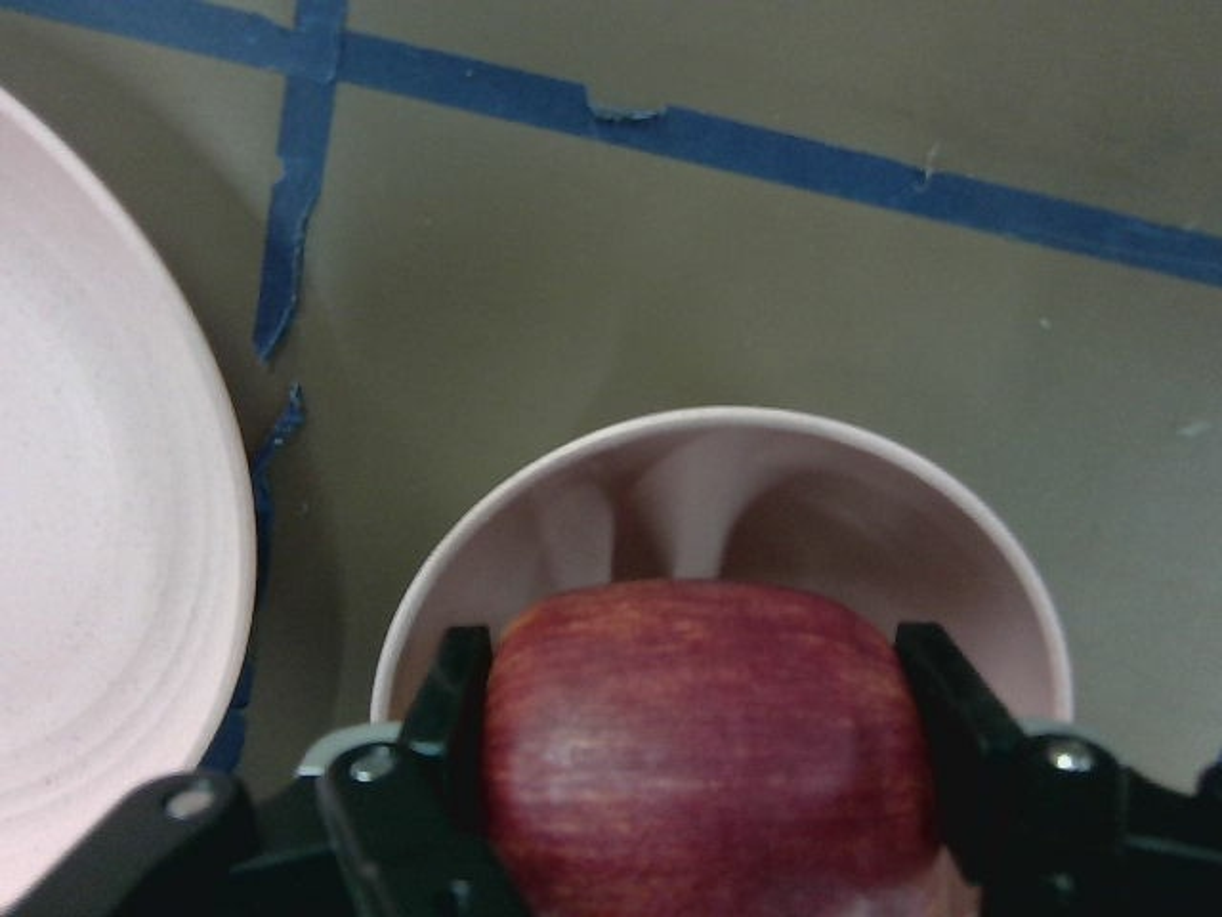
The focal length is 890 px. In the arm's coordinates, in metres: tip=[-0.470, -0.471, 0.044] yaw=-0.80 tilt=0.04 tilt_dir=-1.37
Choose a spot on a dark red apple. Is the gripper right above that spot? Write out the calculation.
Dark red apple: pixel (697, 734)
Where the gripper would land: (691, 671)
Gap right in the image ≈ -0.003 m
Gap up in the image ≈ 0.011 m (as if seen from straight overhead; perspective puts the point's pixel below the landing spot)
Image right, in the arm's axes = (cos(yaw), sin(yaw)) = (cos(-0.80), sin(-0.80)) = (0.697, -0.717)
Image up, in the arm's axes = (-sin(yaw), cos(yaw)) = (0.717, 0.697)
Move = gap right · image right + gap up · image up = -0.003 · (0.697, -0.717) + 0.011 · (0.717, 0.697) = (0.006, 0.010) m
Target = tip + move = (-0.470, -0.471) + (0.006, 0.010) = (-0.464, -0.461) m
Length of the move = √(0.006² + 0.010²) = 0.012 m
Lined up (within 0.02 m)? 0.012 < 0.02, so yes
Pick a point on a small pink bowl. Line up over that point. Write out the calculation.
Small pink bowl: pixel (802, 480)
Where the gripper would land: (691, 671)
Gap right in the image ≈ 0.026 m
Gap up in the image ≈ 0.027 m
Image right, in the arm's axes = (cos(yaw), sin(yaw)) = (cos(-0.80), sin(-0.80)) = (0.697, -0.717)
Image up, in the arm's axes = (-sin(yaw), cos(yaw)) = (0.717, 0.697)
Move = gap right · image right + gap up · image up = 0.026 · (0.697, -0.717) + 0.027 · (0.717, 0.697) = (0.037, 0.000) m
Target = tip + move = (-0.470, -0.471) + (0.037, 0.000) = (-0.433, -0.471) m
Length of the move = √(0.037² + 0.000²) = 0.037 m
Lined up already (within 0.02 m)? 0.037 ≥ 0.02, so no
